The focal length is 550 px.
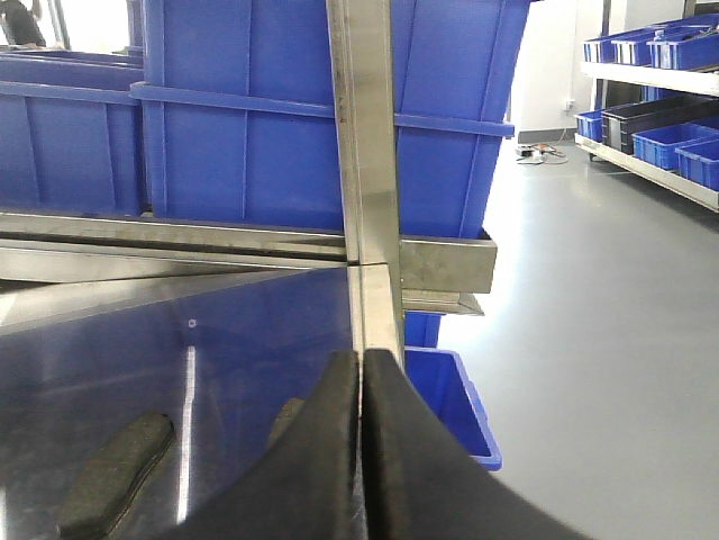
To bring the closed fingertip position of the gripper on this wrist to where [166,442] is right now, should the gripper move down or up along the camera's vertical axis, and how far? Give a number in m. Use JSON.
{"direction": "down", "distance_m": 0.099}

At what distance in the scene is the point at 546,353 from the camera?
6.807 ft

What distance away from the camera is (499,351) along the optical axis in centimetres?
210.2

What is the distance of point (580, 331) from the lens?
7.296 feet

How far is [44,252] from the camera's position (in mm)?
652

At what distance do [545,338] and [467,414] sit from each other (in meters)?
1.086

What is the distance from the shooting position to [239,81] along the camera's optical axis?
680mm

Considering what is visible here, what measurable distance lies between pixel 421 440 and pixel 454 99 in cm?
66.3

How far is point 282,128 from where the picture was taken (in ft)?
2.295

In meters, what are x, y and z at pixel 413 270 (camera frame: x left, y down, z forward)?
(-0.068, 0.026, 0.728)

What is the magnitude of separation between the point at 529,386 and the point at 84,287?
1582 mm

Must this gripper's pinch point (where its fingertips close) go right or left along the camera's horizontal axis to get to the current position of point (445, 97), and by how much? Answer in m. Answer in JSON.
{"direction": "right", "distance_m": 0.104}

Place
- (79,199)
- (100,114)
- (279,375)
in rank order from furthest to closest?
(79,199) > (100,114) > (279,375)

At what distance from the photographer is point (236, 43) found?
0.665m

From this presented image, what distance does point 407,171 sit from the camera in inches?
28.63

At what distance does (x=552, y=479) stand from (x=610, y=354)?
723mm

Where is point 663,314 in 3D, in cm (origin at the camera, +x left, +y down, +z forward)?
(-123.9, 26.3, 232.2)

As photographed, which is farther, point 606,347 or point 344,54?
point 606,347

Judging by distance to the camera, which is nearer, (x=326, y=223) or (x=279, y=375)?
(x=279, y=375)

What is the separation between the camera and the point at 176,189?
72.7 centimetres

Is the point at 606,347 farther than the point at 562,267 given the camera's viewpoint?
No

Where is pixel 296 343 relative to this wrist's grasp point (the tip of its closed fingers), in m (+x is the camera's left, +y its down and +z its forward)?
(0.059, 0.054, 0.380)

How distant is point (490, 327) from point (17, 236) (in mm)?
1865

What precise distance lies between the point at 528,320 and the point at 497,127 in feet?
5.755

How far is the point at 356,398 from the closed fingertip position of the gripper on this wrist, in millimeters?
22

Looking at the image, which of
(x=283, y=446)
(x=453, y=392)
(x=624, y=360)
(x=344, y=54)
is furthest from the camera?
(x=624, y=360)

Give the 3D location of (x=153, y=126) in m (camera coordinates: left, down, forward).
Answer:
(0.258, -0.154, 0.696)
